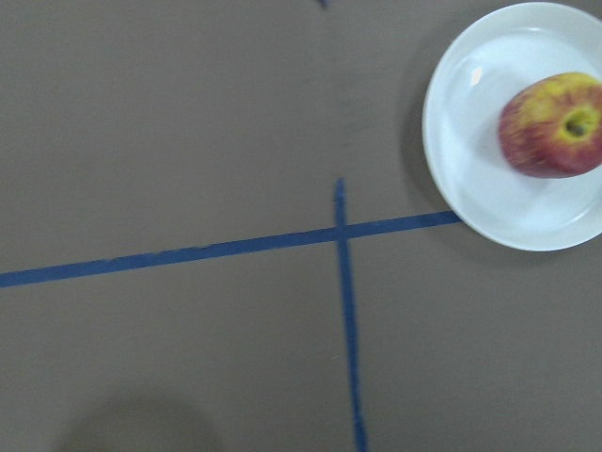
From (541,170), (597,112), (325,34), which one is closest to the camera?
(597,112)

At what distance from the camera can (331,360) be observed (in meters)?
0.323

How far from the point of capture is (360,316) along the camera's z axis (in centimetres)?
32.6

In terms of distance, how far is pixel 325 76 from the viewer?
1.081 ft

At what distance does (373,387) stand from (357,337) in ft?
0.128

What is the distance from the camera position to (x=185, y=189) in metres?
0.317

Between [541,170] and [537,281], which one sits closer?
[541,170]

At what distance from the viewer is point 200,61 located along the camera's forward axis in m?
0.321

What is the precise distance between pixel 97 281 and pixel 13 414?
10.7 centimetres

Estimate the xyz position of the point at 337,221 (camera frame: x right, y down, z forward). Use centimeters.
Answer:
(2.7, -0.5, 32.7)

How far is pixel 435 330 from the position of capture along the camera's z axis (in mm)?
332

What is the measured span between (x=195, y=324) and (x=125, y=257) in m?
0.069

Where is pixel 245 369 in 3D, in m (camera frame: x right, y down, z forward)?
(-0.041, 0.103, 0.316)

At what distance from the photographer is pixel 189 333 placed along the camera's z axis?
313 millimetres

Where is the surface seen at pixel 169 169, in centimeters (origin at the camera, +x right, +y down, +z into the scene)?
(-9.5, -4.3, 31.6)

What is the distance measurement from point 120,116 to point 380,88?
193 mm

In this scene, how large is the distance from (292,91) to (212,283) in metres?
0.154

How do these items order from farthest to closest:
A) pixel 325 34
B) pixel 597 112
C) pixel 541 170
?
pixel 325 34
pixel 541 170
pixel 597 112

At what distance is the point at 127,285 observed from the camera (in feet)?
1.017

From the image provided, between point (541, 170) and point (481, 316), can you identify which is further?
point (481, 316)

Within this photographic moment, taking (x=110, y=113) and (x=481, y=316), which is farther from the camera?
(x=481, y=316)

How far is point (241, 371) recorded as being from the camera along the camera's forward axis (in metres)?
0.316

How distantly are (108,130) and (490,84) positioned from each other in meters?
0.287
